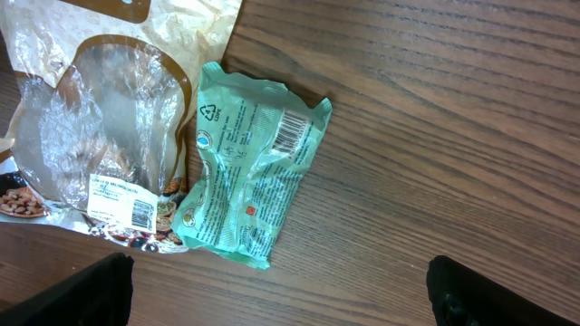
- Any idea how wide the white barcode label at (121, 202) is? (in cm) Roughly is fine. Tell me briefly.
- Looks like 5 cm.
